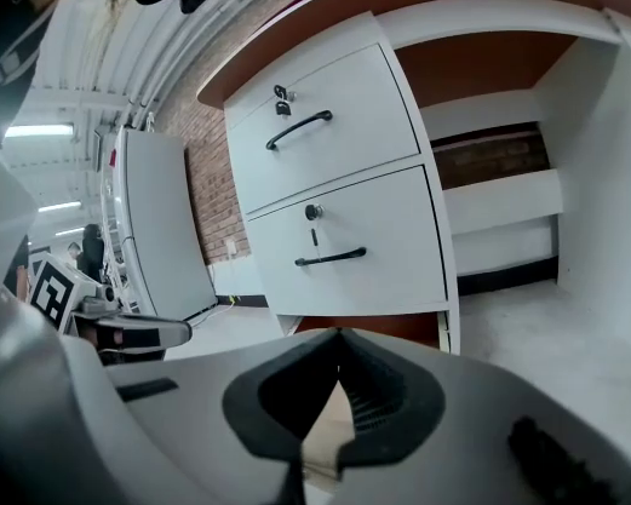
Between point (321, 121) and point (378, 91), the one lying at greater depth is point (321, 121).
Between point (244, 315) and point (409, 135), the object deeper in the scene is point (244, 315).
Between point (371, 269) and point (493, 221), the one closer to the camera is point (371, 269).
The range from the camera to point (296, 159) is 25.0 cm.
